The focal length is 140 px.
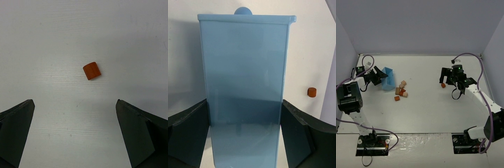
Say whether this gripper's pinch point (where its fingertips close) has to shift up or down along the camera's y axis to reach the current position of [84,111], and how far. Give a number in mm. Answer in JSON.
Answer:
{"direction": "down", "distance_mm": 40}

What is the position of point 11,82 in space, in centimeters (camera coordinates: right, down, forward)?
(-18.1, -0.3, 32.9)

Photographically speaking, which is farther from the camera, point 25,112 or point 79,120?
point 79,120

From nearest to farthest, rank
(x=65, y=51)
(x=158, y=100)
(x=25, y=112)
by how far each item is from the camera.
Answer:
(x=25, y=112) → (x=158, y=100) → (x=65, y=51)

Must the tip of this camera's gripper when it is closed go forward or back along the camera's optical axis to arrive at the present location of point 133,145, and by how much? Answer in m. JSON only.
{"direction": "back", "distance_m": 0.042}

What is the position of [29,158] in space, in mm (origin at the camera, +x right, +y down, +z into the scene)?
(-132, 179, 321)

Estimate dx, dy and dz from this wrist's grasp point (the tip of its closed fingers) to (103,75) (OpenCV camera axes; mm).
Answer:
(52, -39, 148)

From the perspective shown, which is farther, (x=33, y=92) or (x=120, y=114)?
(x=33, y=92)

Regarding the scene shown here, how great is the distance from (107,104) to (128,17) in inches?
7.34

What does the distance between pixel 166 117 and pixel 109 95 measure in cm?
11.6

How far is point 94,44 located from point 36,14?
0.159 m

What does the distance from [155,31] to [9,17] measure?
34.0cm

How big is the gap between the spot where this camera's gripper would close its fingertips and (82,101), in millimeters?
156

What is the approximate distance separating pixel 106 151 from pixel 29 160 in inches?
7.31

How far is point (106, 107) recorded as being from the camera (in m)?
0.295

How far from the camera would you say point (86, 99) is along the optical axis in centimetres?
30.2

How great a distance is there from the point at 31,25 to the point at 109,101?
0.255 metres

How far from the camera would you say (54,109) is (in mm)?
312

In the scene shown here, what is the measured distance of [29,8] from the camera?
1.061 ft

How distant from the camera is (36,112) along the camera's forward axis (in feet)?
1.046

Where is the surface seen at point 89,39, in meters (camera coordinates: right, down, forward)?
(0.012, -0.096, 0.302)

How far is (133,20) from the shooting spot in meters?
0.289

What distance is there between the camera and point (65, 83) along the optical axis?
0.309 m

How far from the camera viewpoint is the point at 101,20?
298 millimetres

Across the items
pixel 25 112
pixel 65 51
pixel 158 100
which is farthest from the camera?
pixel 65 51

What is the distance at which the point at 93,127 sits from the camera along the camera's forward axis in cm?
29.9
